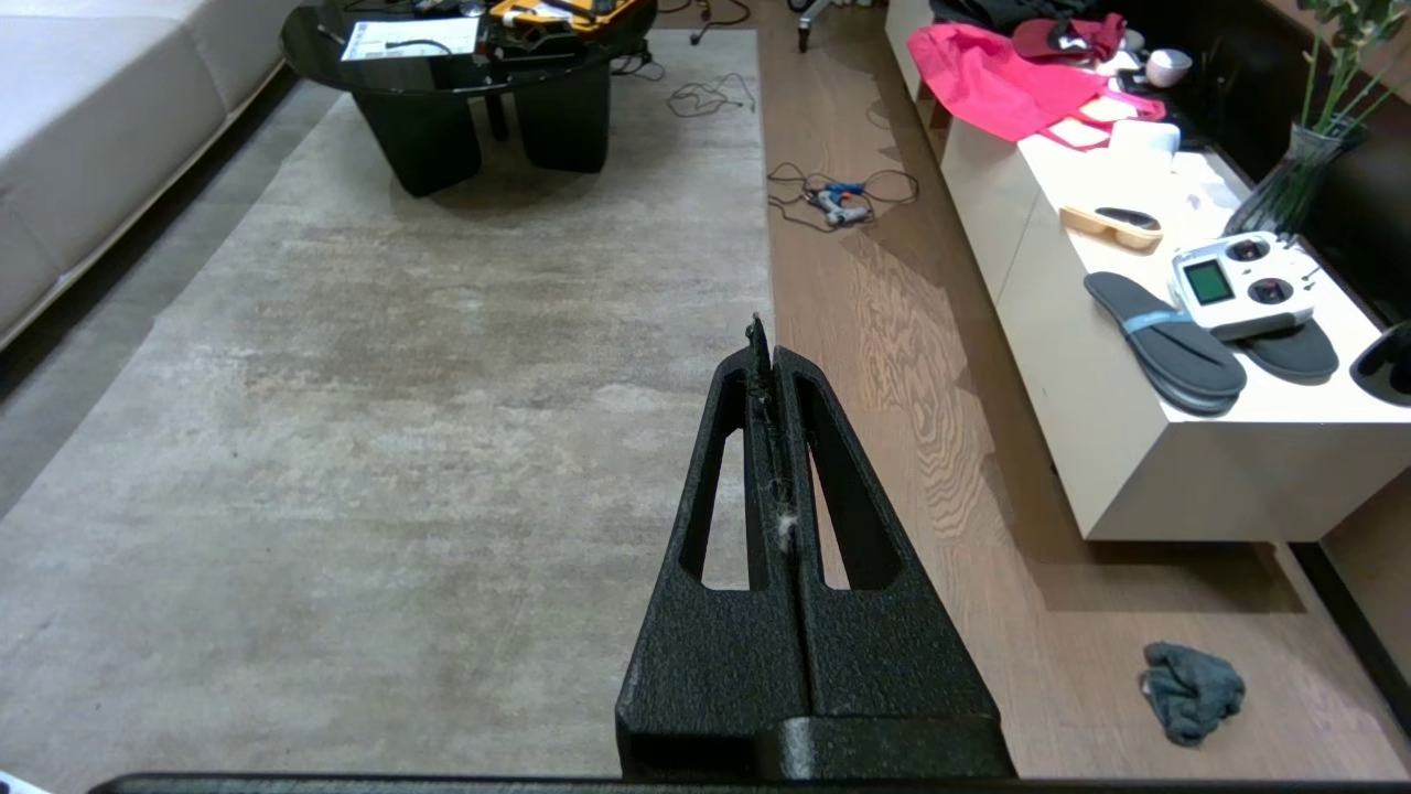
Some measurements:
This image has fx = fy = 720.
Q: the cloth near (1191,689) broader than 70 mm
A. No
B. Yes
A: B
